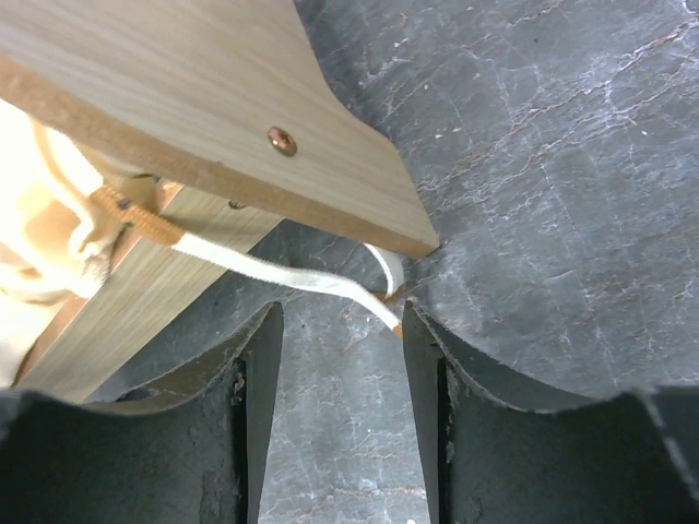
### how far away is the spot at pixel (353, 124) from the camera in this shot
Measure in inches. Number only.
8.3

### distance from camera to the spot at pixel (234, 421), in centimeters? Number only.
8.6

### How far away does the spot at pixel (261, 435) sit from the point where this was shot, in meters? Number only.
0.112

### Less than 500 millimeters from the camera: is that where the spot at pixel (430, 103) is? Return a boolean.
true

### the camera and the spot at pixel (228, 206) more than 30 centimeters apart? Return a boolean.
false

